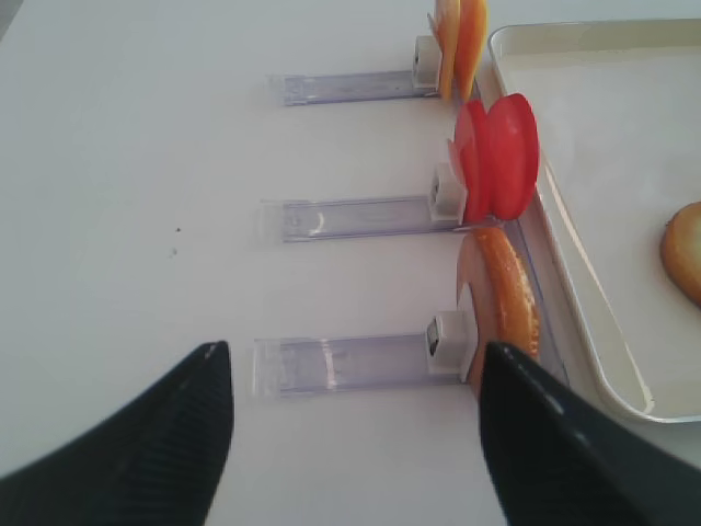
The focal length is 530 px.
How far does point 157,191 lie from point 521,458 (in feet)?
1.250

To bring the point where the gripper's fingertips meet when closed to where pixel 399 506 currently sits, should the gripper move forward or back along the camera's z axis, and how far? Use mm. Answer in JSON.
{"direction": "forward", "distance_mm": 165}

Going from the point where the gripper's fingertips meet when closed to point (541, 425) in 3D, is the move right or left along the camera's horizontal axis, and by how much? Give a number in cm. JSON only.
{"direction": "right", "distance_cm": 2.9}

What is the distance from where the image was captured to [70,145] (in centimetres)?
45.2

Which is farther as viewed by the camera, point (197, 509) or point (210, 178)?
point (210, 178)

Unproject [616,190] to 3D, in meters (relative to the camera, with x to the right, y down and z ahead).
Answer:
(0.201, -0.037, 0.411)

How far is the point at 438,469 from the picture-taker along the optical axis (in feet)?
0.970

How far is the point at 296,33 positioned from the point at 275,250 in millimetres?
267

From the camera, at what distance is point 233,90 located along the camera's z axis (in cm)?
49.2

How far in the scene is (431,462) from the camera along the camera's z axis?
0.298 metres

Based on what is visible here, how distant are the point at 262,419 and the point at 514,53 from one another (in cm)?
39.9

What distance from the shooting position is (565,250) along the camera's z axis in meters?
0.378

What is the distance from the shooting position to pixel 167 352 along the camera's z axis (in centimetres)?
34.0

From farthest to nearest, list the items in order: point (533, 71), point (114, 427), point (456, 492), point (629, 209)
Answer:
point (533, 71) → point (629, 209) → point (456, 492) → point (114, 427)

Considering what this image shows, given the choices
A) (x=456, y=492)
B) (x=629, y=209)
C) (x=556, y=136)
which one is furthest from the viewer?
(x=556, y=136)

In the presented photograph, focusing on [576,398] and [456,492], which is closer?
[576,398]

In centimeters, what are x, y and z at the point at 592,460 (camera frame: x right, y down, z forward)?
(3.2, 3.0, 7.2)

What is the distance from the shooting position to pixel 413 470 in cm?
29.6

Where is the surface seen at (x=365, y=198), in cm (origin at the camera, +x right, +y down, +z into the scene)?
(1.0, -3.1, 41.2)

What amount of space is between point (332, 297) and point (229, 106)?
0.218 metres

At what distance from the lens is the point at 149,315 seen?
0.356 m

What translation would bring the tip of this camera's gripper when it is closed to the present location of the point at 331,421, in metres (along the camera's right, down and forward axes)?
(-0.013, 0.078, 0.191)

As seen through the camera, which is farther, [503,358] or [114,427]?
[503,358]

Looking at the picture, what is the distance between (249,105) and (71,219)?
0.571 ft

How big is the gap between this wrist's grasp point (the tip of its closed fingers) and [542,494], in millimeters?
48

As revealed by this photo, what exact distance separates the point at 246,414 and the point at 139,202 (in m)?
0.193

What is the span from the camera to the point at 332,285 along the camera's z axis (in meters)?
0.367
